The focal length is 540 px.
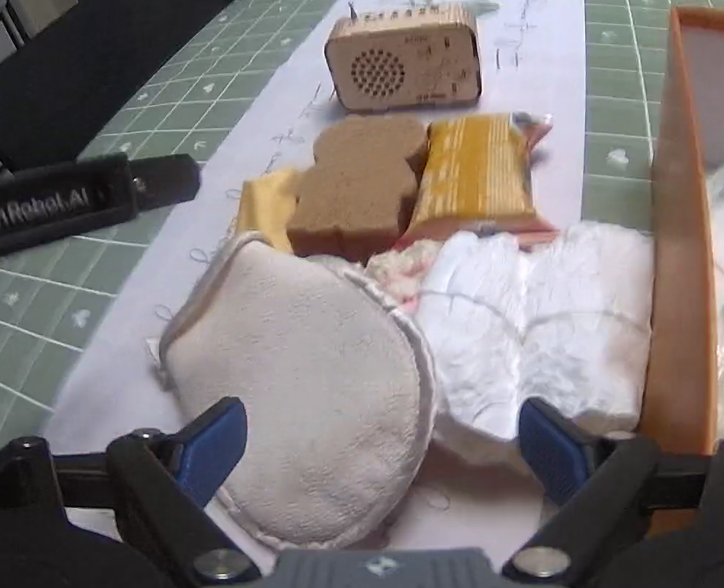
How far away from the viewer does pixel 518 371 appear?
7.91 inches

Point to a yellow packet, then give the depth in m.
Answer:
(476, 183), 0.279 m

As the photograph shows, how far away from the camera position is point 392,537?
0.22 meters

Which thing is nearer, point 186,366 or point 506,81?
point 186,366

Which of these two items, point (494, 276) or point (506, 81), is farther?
point (506, 81)

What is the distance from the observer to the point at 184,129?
0.48 meters

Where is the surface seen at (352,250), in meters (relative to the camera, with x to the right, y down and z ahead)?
(-0.005, -0.024, 0.294)

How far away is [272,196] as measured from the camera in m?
0.34

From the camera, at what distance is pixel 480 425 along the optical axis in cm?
19.3

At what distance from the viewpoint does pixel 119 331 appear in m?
0.34

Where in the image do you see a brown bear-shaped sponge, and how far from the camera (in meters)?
(356, 187), 0.309 meters

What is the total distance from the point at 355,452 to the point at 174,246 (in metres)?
0.23

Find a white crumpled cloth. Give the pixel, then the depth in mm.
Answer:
(537, 317), 216 mm

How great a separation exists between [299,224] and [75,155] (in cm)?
37.3

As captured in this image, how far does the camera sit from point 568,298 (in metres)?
0.22

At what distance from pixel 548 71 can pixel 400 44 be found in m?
0.13

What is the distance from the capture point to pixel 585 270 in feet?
0.75

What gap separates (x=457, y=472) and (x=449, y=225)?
0.402ft

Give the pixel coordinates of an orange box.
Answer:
[679,252]

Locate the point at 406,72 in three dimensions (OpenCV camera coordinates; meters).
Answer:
(0.032, -0.164, 0.378)

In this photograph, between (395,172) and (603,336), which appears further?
(395,172)
